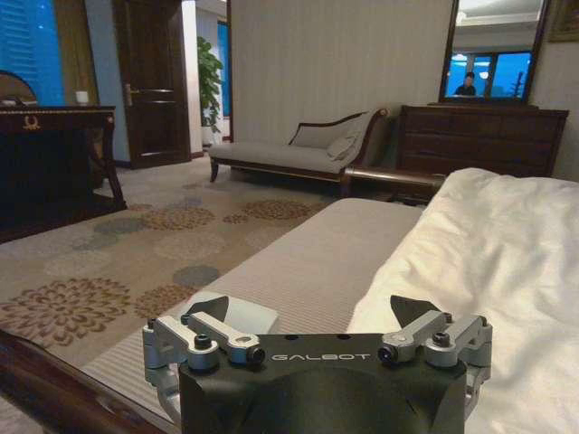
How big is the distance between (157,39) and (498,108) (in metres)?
3.63

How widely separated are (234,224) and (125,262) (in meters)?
0.82

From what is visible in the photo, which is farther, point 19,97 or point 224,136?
point 224,136

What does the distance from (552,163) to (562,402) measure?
111.16 inches

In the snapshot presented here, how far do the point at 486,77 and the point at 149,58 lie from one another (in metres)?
3.50

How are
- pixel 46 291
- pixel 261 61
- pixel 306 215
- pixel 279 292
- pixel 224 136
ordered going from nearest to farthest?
pixel 279 292
pixel 46 291
pixel 306 215
pixel 261 61
pixel 224 136

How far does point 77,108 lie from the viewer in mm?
2303

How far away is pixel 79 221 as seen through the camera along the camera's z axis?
2.51m

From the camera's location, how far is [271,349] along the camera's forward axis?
0.13 m

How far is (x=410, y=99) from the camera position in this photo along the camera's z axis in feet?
10.98

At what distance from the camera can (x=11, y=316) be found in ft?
4.82

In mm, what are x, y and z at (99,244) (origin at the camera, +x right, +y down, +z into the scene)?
(-1174, 139, 2168)

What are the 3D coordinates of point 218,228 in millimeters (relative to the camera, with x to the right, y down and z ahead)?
(-504, 45, 2475)

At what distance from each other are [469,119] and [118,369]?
2.92m

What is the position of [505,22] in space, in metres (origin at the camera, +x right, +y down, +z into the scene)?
(1.719, -1.607, 2.846)

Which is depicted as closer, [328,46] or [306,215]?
[306,215]

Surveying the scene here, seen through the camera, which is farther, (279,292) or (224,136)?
(224,136)

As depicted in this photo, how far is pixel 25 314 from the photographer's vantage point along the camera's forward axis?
4.855ft

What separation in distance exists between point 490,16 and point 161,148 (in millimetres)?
3651

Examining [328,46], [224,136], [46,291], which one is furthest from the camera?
[224,136]

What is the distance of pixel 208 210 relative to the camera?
2855 millimetres

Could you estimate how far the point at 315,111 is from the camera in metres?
3.81

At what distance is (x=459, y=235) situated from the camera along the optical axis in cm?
74.3
